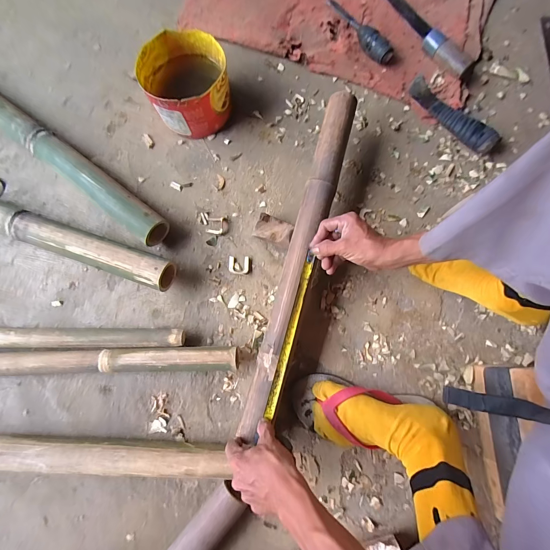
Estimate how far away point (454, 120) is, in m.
0.569
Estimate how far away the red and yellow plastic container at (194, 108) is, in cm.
57.8
